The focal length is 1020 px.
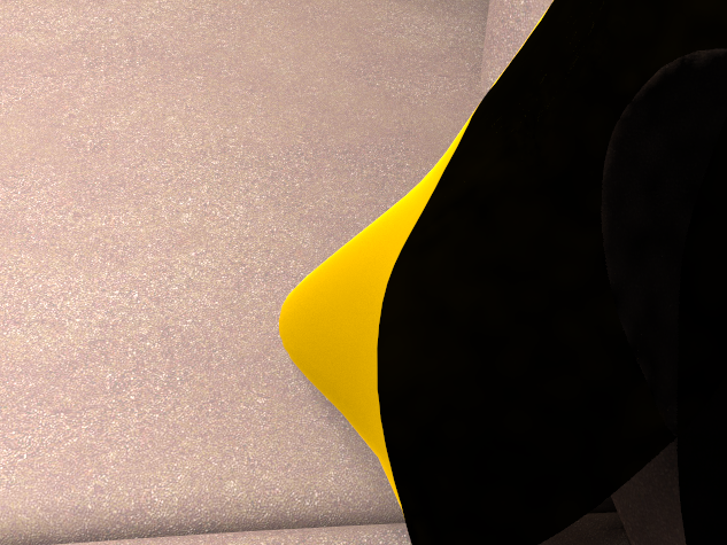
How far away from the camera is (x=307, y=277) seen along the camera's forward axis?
1.07 meters

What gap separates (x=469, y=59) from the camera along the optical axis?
150cm

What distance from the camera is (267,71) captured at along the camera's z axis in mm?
1355

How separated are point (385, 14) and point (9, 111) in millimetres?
585

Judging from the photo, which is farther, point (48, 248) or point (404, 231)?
point (48, 248)

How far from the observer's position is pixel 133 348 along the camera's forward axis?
1010 mm

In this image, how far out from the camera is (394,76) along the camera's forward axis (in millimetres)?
1416

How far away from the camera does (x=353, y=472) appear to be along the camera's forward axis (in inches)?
37.9

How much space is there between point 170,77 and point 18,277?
0.37 m

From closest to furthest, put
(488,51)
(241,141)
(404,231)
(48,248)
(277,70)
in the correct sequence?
(404,231)
(48,248)
(241,141)
(277,70)
(488,51)

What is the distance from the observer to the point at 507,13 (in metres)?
1.42

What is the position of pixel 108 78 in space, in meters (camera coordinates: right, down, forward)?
(-0.32, -0.24, 1.29)

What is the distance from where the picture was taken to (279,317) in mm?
1063

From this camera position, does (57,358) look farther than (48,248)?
No

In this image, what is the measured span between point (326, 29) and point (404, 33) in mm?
120

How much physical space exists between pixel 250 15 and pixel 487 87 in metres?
0.35

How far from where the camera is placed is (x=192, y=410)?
0.97 metres

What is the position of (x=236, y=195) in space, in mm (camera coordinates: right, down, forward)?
(-144, -87, 1168)

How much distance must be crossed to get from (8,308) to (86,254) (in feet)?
0.32

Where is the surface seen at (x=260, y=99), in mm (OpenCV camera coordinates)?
(-130, -219, 1304)

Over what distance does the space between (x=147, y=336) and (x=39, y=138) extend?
0.32m

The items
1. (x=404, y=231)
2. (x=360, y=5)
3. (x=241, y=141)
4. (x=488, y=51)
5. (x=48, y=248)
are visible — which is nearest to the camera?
(x=404, y=231)

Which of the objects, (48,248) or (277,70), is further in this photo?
(277,70)
